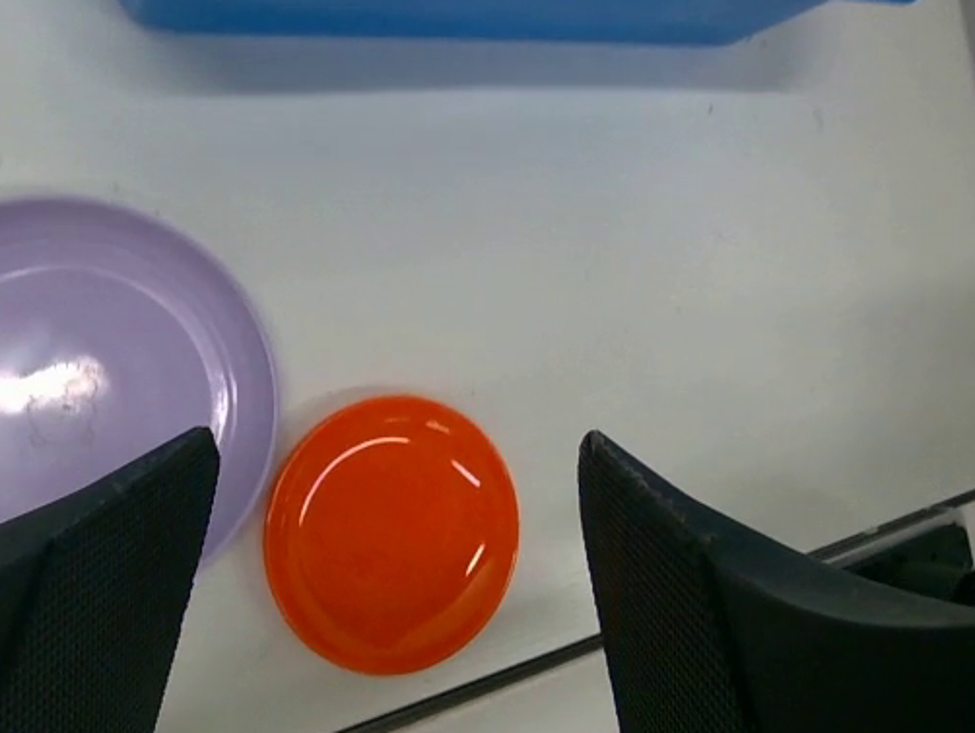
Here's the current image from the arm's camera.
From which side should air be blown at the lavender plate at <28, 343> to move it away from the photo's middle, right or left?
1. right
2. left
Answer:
1
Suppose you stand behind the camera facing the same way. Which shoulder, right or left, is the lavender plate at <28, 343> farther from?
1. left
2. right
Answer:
2
